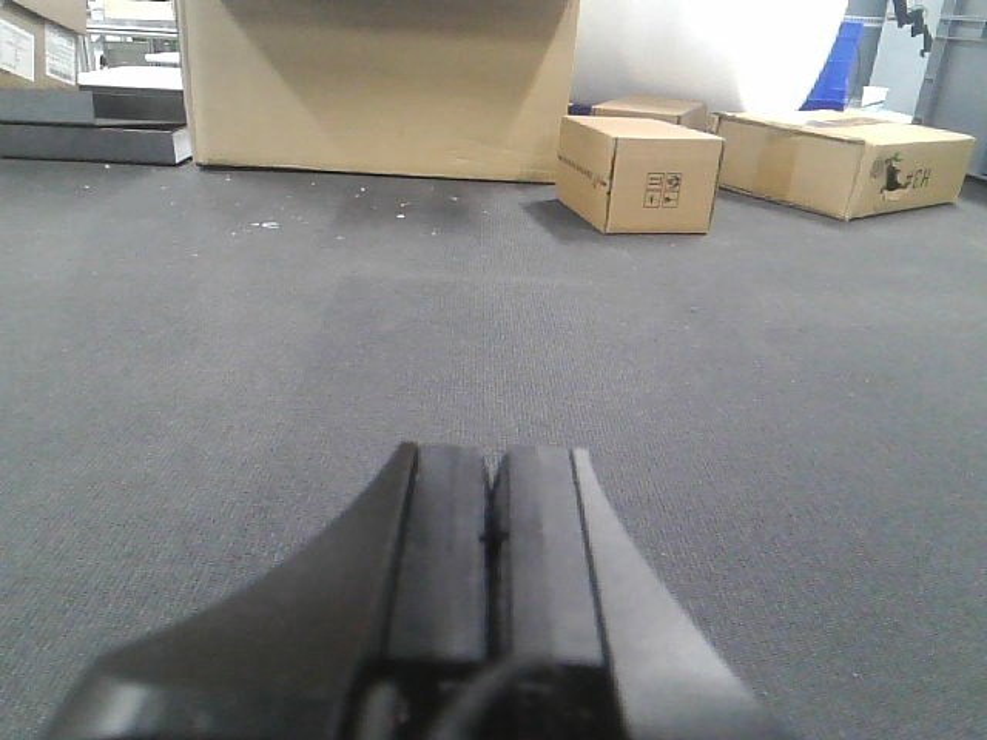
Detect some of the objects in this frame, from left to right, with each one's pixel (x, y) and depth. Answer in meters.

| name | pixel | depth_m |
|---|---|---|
| large brown cardboard box | [36, 51] | 0.890 |
| large brown cardboard box | [449, 88] | 0.883 |
| small brown cardboard box | [619, 174] | 0.716 |
| small brown cardboard box | [685, 113] | 0.929 |
| white plastic bag | [725, 54] | 0.989 |
| small brown cardboard box | [845, 165] | 0.837 |

